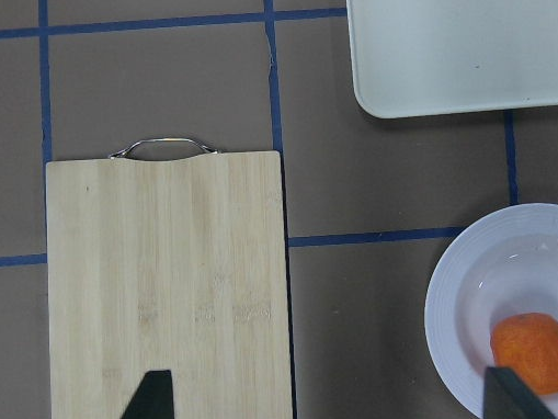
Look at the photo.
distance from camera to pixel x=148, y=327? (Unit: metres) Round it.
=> about 0.53 m
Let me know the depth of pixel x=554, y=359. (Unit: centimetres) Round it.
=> about 46 cm
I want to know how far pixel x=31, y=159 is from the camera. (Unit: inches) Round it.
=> about 22 in
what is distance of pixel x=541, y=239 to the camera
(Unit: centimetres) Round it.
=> about 51 cm
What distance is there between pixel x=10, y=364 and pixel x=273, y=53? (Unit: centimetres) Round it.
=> about 44 cm
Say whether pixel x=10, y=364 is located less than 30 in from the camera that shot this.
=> yep
